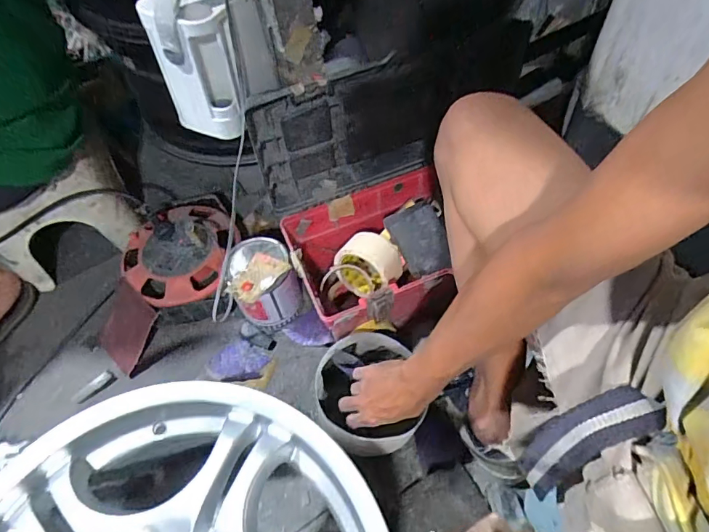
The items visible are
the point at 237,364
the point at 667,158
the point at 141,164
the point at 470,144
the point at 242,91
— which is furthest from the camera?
the point at 141,164

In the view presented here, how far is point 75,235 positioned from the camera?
836 mm

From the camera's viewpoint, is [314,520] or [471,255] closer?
[471,255]

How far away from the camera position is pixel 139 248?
777 millimetres

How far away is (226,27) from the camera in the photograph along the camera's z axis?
0.506 m

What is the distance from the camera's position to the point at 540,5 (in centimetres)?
91.5

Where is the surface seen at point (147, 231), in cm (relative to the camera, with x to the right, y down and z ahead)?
(-35.2, -5.9, 79.2)

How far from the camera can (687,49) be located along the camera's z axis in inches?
16.89

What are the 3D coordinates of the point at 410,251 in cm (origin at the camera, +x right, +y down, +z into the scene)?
(8.6, -2.2, 69.4)

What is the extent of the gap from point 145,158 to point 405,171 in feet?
1.796

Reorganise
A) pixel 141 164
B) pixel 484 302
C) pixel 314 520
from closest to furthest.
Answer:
pixel 484 302 < pixel 314 520 < pixel 141 164

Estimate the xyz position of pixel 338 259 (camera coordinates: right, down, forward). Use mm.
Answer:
(-24, -10, 708)

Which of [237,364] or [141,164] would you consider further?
[141,164]

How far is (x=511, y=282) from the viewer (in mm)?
373

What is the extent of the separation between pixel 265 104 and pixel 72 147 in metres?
0.340

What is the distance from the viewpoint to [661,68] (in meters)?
0.463

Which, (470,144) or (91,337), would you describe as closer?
(470,144)

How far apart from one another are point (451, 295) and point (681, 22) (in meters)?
0.424

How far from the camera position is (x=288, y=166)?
66.3 cm

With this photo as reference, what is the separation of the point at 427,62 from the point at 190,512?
23.84 inches

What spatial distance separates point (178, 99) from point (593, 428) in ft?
1.863

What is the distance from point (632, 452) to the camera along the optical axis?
0.328m

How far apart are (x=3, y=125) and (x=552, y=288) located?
669 mm
